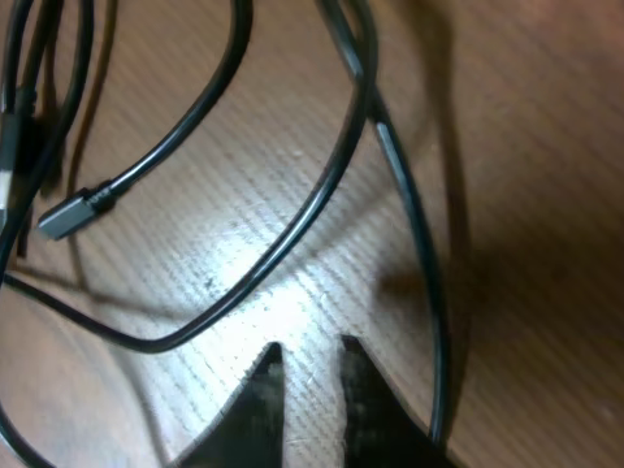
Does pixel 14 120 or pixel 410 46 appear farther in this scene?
pixel 14 120

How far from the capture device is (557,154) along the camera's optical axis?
0.343ft

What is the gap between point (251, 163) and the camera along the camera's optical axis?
0.130 m

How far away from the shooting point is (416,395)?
122 mm

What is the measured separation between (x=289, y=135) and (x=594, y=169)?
0.261ft

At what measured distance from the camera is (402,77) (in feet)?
0.372

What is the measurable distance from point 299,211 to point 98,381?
10.6 centimetres

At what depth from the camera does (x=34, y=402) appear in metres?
0.171

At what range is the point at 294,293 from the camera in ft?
0.427

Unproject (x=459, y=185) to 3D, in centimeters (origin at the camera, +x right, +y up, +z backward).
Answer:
(3.9, 1.3, -11.2)

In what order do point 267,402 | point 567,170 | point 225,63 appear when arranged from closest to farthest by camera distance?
point 267,402 → point 567,170 → point 225,63

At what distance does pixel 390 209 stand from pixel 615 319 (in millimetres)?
61

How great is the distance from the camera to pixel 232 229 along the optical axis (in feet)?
0.440

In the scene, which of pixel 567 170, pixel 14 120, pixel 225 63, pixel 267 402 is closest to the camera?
pixel 267 402

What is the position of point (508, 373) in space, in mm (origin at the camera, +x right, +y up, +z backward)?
(53, -38, -114)

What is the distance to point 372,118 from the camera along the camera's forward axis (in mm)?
117

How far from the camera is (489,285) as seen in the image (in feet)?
0.371

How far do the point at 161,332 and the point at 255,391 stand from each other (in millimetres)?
89

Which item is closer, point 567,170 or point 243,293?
point 567,170

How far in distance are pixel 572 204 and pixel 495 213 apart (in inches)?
0.69

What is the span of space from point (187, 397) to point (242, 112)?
0.099 meters

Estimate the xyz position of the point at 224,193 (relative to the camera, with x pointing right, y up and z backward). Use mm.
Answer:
(-28, 13, -134)
